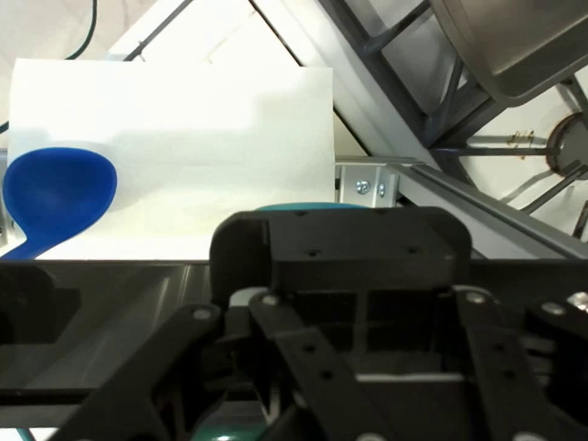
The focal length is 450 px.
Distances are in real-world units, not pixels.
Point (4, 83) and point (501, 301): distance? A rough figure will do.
144 centimeters

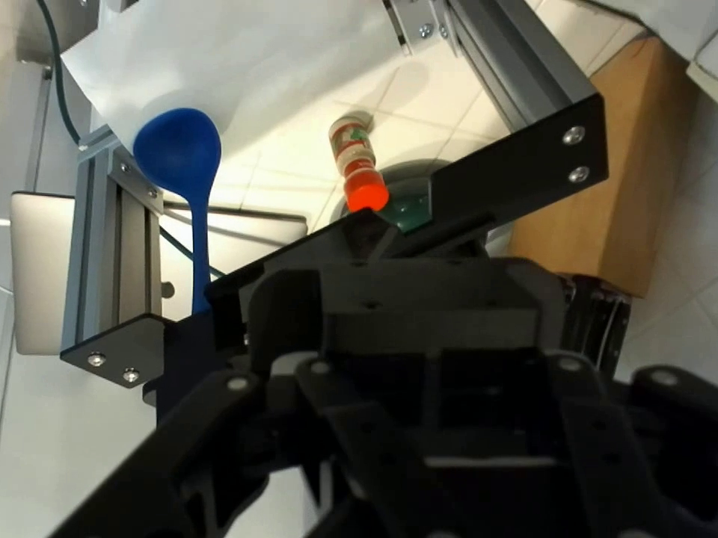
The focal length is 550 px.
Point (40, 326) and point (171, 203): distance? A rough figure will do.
23 centimeters

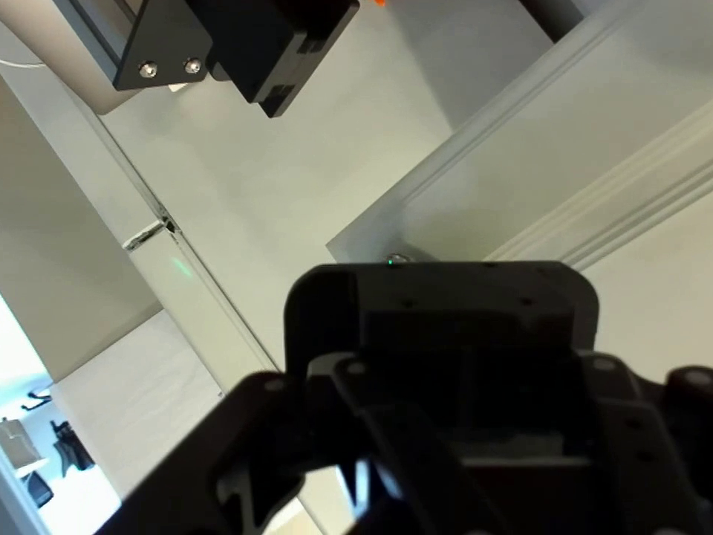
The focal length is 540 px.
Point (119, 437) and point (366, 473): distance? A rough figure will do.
176 centimeters

